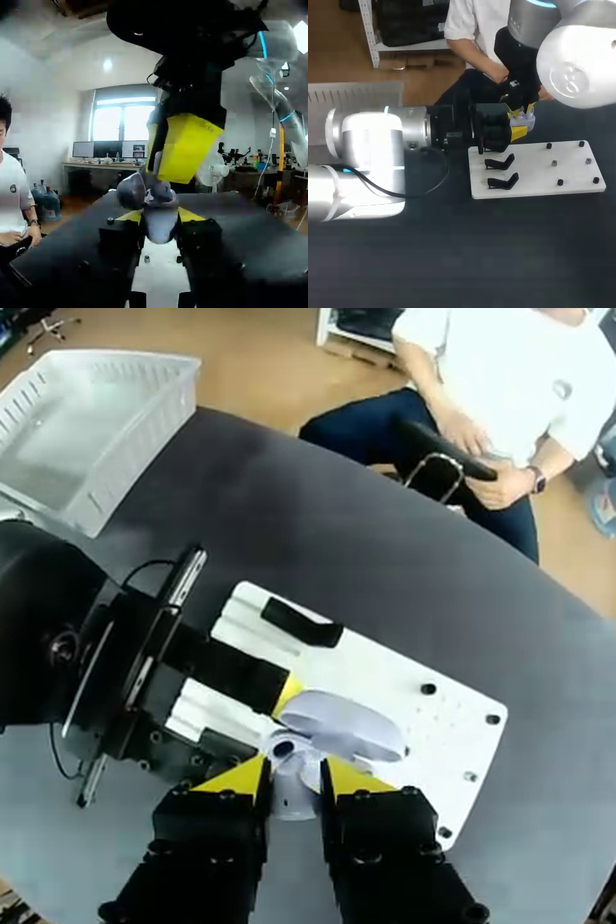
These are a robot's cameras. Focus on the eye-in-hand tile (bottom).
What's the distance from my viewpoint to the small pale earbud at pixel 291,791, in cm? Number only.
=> 10.2
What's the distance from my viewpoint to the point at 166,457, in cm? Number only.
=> 35.8
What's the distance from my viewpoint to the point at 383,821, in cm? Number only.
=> 7.3
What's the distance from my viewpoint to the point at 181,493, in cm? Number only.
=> 34.5
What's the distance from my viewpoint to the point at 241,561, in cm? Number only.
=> 32.9
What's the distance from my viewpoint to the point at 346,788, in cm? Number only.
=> 8.8
